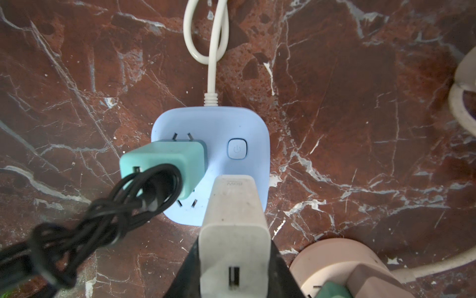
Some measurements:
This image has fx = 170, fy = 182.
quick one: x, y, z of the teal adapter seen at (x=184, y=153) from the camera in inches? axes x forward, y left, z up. (3.9, 1.1, -0.1)
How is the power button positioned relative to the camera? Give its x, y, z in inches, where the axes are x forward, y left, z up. (5.1, -0.2, 0.2)
